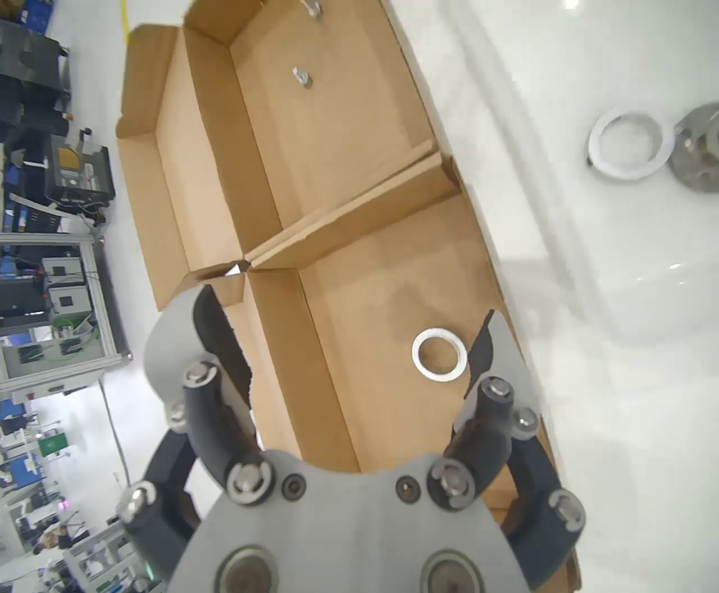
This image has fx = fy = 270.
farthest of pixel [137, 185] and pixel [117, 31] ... pixel [117, 31]
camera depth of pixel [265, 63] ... 317mm
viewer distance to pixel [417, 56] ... 233mm
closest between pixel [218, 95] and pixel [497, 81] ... pixel [497, 81]
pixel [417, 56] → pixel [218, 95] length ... 238mm
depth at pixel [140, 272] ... 2089mm
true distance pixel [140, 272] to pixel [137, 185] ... 2123mm
